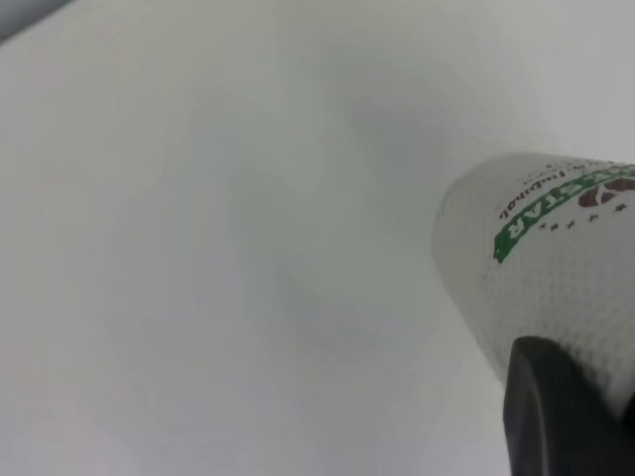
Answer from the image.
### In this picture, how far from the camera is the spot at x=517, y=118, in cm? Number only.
33.1

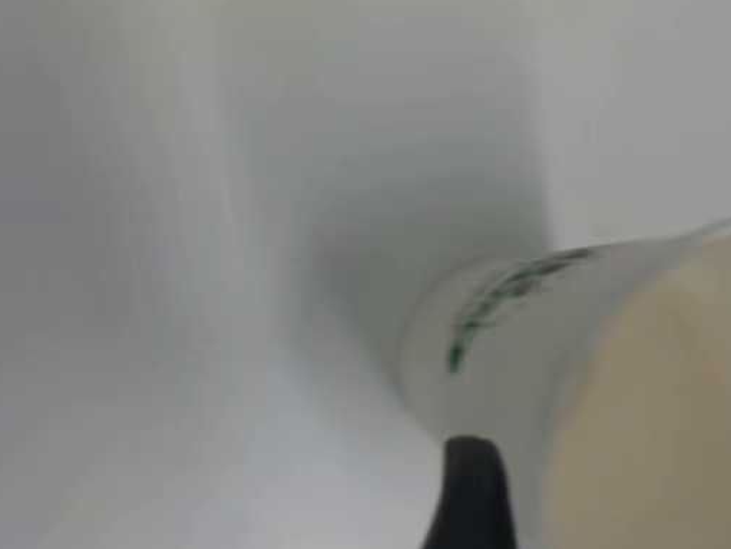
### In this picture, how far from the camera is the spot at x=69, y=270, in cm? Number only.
24.8

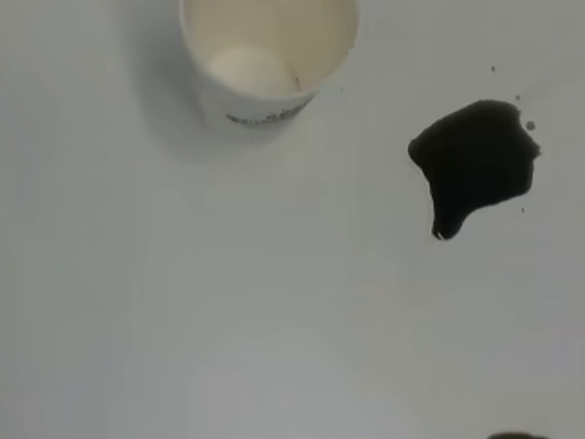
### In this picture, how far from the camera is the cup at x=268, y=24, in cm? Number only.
63.6

